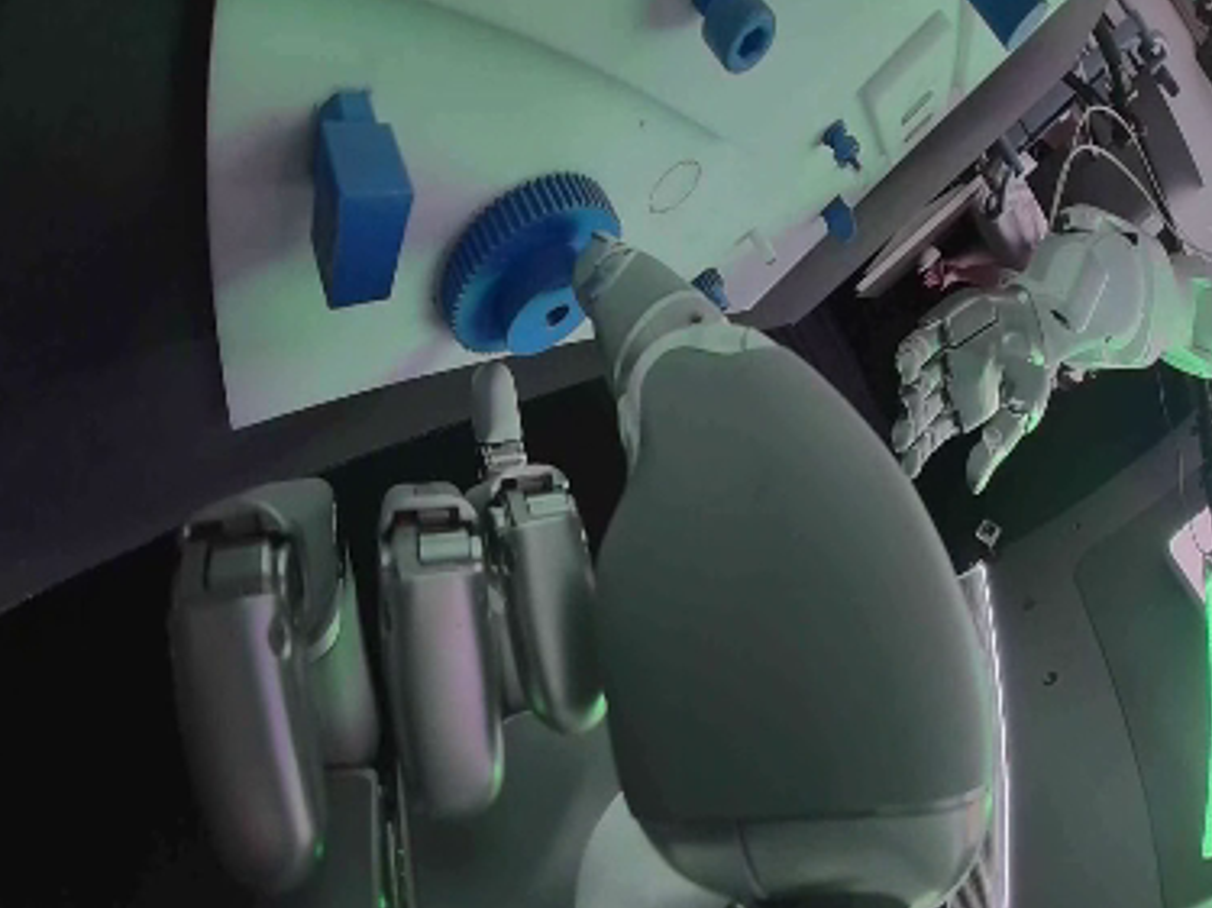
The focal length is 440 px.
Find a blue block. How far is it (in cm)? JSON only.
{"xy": [353, 195], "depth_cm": 5.3}
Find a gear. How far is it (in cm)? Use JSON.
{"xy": [525, 266], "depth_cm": 11.6}
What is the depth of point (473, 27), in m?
0.06
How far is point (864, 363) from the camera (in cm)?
240.9
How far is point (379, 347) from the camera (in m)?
0.13
